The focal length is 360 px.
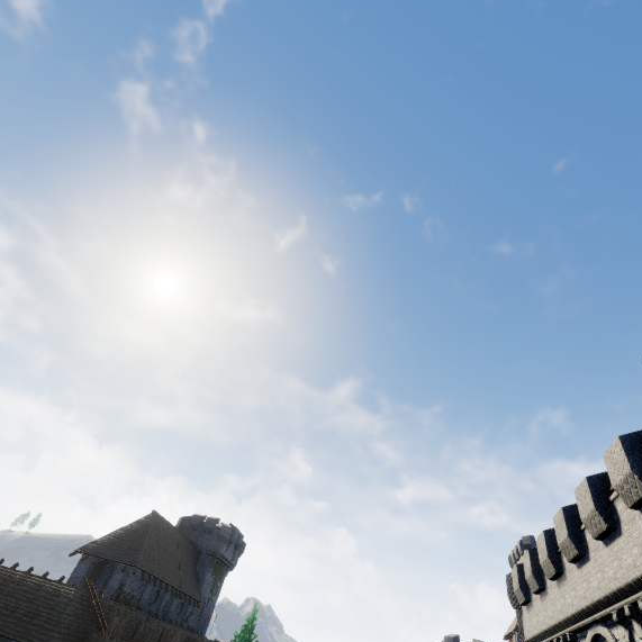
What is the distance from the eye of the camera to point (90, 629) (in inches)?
969

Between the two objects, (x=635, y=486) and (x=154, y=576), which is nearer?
(x=635, y=486)

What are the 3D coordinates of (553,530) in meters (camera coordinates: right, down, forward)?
(11.53, 10.45, 17.39)

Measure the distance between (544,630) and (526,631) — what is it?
12.2 ft

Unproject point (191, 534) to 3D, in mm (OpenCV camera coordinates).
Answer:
(-17294, 28814, 47143)

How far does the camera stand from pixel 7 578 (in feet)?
84.0

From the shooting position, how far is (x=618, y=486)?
1136 centimetres

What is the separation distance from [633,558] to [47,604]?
3308cm

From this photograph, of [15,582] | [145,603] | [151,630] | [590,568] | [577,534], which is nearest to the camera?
[590,568]

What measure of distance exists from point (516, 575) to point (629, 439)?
15199 millimetres

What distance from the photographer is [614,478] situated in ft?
38.0

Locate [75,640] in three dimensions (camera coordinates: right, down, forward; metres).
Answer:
(-16.17, 21.18, 23.02)

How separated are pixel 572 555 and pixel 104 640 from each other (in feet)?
91.9

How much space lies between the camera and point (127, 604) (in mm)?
31320

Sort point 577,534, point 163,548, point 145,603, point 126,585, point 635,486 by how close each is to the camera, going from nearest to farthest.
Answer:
point 635,486 < point 577,534 < point 126,585 < point 145,603 < point 163,548

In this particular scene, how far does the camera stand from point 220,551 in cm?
4548

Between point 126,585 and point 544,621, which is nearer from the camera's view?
point 544,621

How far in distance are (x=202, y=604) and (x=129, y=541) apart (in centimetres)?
1629

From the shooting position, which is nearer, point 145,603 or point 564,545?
point 564,545

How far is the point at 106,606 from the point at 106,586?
533 centimetres

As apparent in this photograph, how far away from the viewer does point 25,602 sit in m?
23.8

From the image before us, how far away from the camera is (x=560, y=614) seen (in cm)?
1605

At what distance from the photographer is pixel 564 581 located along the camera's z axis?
1582 centimetres
